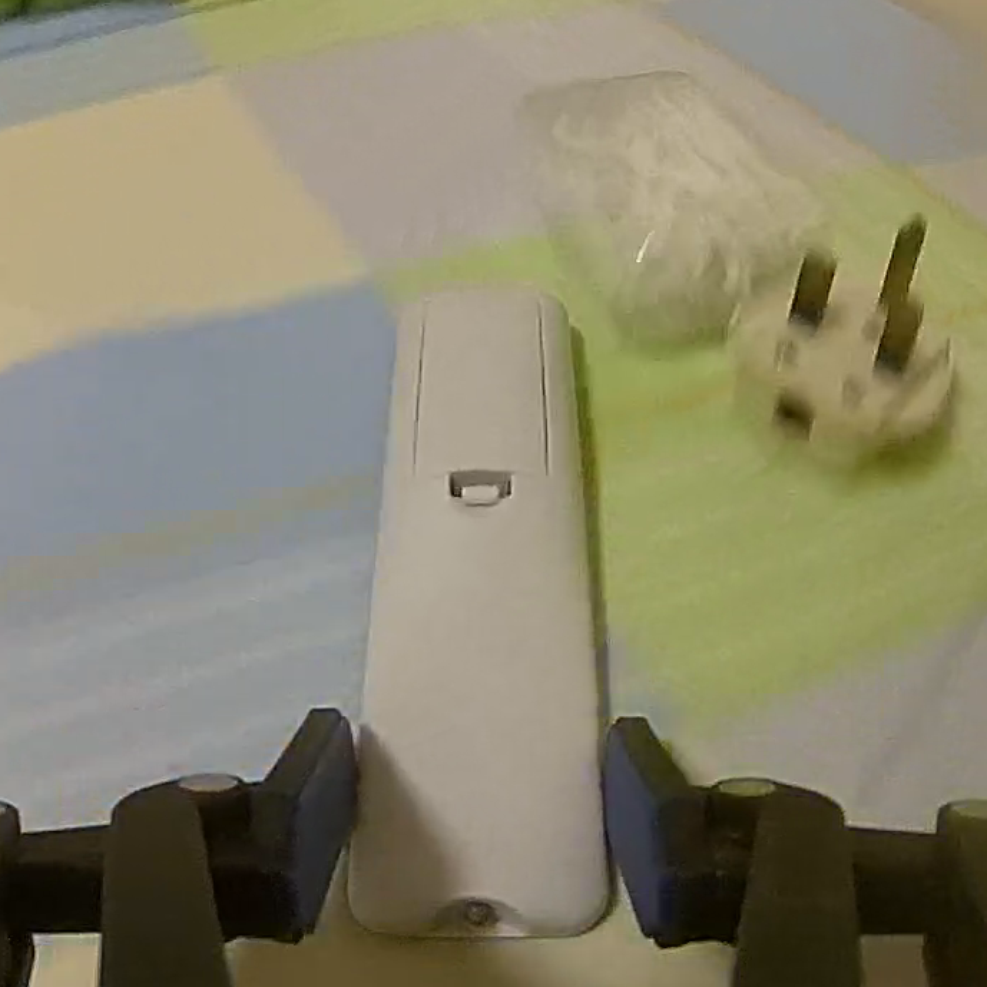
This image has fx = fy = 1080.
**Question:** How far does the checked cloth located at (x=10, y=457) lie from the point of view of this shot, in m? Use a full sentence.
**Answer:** Relative to the camera, the checked cloth located at (x=10, y=457) sits at a depth of 0.224 m.

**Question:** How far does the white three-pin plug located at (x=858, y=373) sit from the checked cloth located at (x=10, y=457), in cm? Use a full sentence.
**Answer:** As the crow flies, the checked cloth located at (x=10, y=457) to the white three-pin plug located at (x=858, y=373) is 18.5 cm.

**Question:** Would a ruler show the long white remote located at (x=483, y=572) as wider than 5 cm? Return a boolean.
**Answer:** False

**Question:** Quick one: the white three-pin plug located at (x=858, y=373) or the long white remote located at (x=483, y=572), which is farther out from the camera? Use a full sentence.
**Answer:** Between the long white remote located at (x=483, y=572) and the white three-pin plug located at (x=858, y=373), the more distant from the lens is the white three-pin plug.

